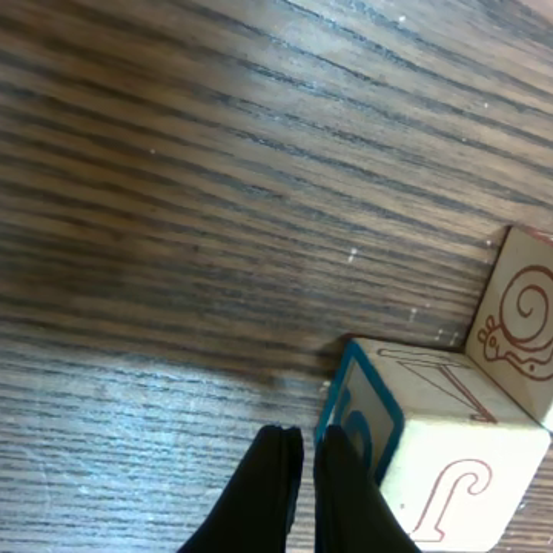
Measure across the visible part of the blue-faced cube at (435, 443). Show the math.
Actual size ≈ 4.3 cm
Edge pixels: (342, 356), (511, 515)
Size in the image = sqrt((511 - 342)^2 + (515 - 356)^2) = 232 px
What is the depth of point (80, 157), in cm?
8.4
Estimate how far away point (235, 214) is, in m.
0.093
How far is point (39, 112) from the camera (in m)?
0.080
